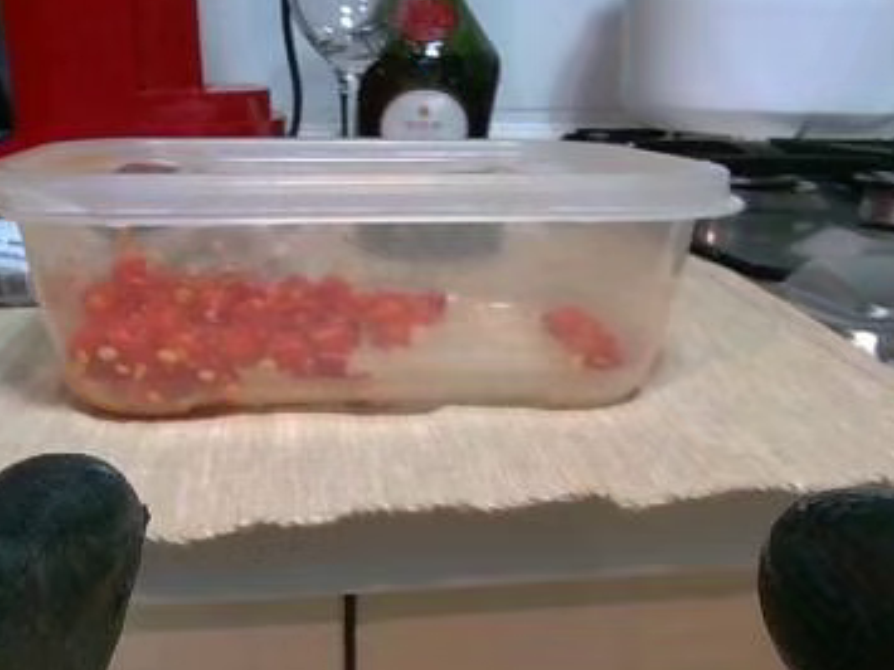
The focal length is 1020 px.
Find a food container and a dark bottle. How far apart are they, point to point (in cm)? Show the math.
Food container: pixel (212, 273), depth ~ 23.9 cm
Dark bottle: pixel (429, 89), depth ~ 65.1 cm
Gap across the image ~ 19.3 cm
Depth gap = 65.1 - 23.9 = 41.2 cm
Distance = sqrt(gap across the image**2 + depth gap**2) = sqrt(19.3**2 + 41.2**2) = 45.5 cm
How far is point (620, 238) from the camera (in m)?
0.24
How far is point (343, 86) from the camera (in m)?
0.65
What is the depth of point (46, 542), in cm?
8.0
